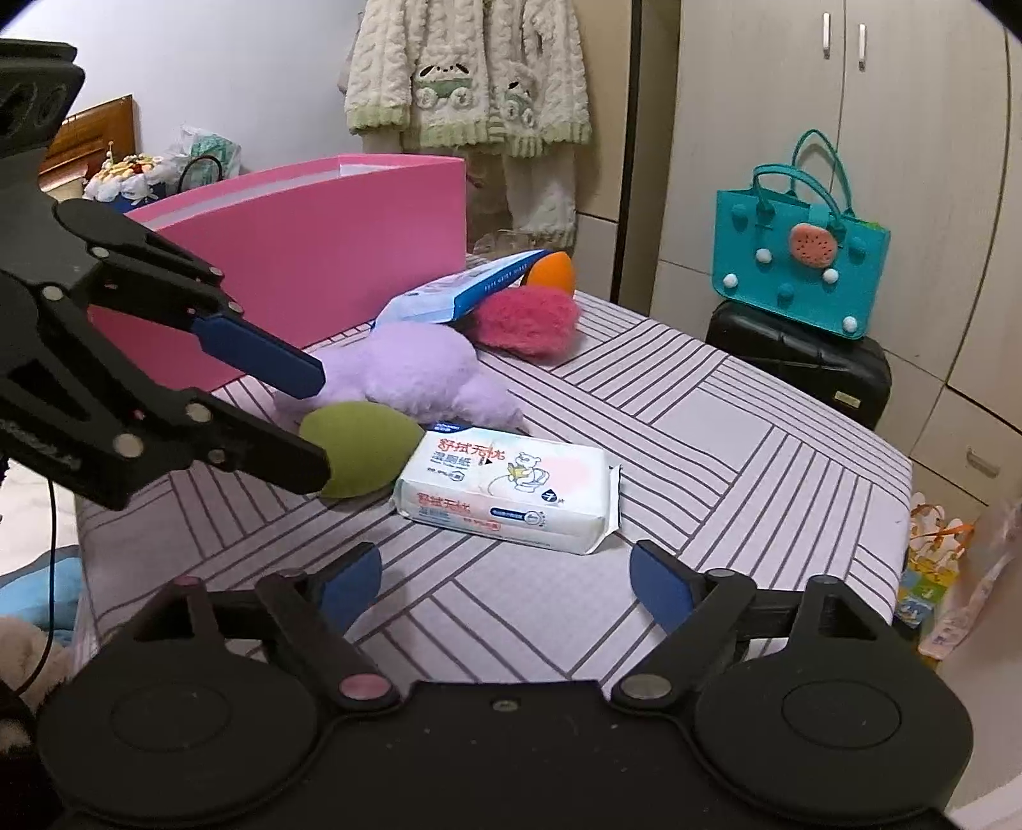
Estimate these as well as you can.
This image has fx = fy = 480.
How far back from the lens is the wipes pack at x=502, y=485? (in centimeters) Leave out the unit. 17
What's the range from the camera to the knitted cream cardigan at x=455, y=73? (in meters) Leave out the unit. 0.75
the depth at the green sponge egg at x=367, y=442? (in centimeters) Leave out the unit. 18
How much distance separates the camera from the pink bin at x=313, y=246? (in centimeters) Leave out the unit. 27
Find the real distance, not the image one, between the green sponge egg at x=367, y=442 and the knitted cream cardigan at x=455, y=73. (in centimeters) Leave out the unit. 95
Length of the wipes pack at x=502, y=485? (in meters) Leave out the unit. 0.08
